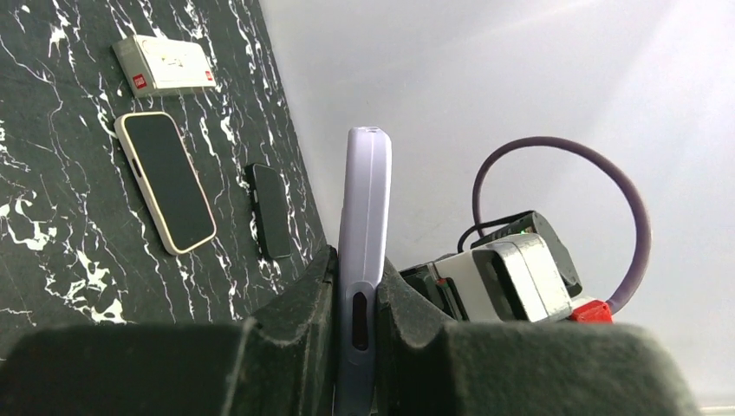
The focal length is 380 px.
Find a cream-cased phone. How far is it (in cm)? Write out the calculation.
Position in the image: (146, 130)
Opposite edges: (139, 113), (196, 247)
Span in pixels = √((196 - 139)² + (247 - 113)²) = 146 px
Physical span ≈ 15.1 cm
Distance from the camera = focal length · physical span / span in pixels = 380 · 15.1 / 146 = 39.3 cm
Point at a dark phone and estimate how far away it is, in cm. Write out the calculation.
Position in the image: (263, 178)
Opposite edges: (262, 165), (279, 258)
Span in pixels = √((279 - 262)² + (258 - 165)²) = 95 px
Physical span ≈ 14.8 cm
Distance from the camera = focal length · physical span / span in pixels = 380 · 14.8 / 95 = 59.2 cm
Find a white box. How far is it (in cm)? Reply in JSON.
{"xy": [164, 64], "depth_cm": 40.0}
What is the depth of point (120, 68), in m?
0.385
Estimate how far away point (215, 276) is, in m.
0.450
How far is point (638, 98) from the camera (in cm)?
62.6
